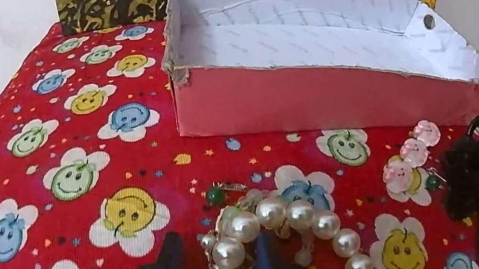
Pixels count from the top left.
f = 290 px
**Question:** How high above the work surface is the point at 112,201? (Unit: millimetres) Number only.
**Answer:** 0

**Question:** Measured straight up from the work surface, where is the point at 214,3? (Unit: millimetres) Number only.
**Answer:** 25

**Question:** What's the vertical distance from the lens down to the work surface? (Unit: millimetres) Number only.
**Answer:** 122

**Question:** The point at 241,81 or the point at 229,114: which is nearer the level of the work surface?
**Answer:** point at 229,114

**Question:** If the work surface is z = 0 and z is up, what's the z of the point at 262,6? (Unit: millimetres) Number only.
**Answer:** 21

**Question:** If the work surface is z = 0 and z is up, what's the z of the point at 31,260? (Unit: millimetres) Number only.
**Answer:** 0

